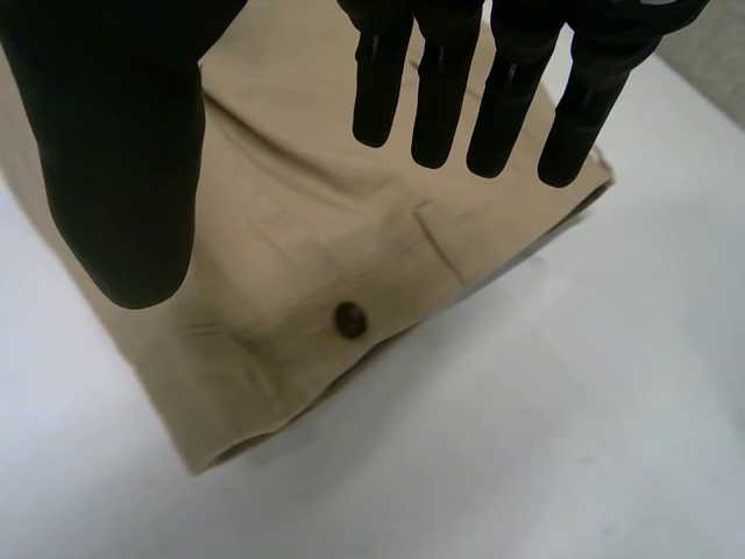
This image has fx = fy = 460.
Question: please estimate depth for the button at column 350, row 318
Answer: 0.25 m.

